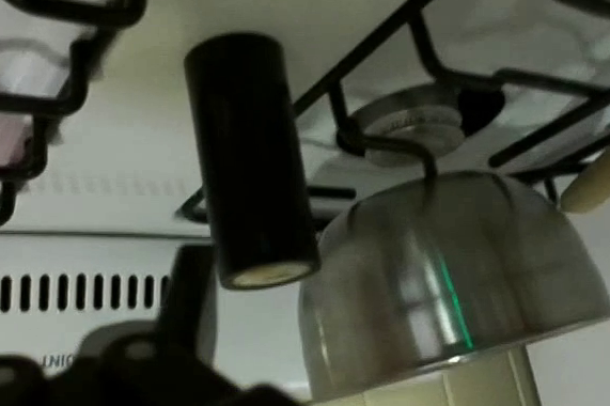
What's the physical length of the steel pot near (457, 276)? Roughly is fine.
Approx. 0.14 meters

Tell me how far into the scene the steel pot near (457, 276) sits, measured from the camera. Roughly is fine.
Approx. 0.35 meters

